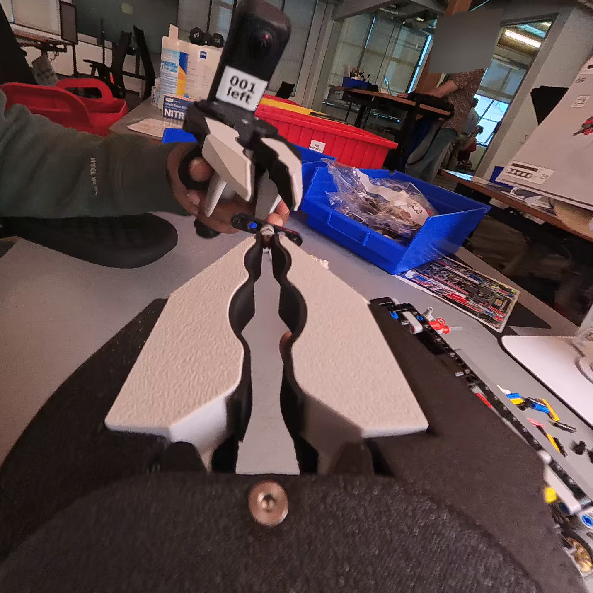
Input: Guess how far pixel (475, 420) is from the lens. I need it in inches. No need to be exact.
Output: 3 in
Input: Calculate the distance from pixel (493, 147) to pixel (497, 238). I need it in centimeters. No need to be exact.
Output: 195 cm
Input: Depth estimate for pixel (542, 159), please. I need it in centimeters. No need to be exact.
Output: 45 cm
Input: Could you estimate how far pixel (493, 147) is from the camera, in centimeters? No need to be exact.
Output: 473 cm
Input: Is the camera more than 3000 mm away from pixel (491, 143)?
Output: yes
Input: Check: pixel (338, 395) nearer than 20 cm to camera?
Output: yes
